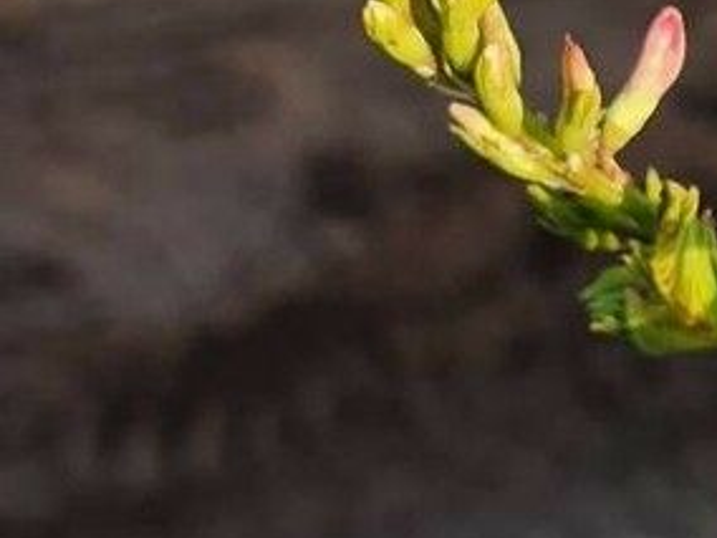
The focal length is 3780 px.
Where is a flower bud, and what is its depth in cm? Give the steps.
Position in the image: (647, 79)
Opposite edges: (609, 152), (680, 13)
Size in the image = sqrt((680 - 609)**2 + (152 - 13)**2) = 156 px
Real size ~ 1.1 cm
Distance from the camera = focal length * real size / size in the image = 3780 * 1.1 / 156 = 26.7 cm
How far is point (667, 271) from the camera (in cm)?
26.2
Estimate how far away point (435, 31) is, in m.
0.25
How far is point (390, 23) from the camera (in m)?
0.25
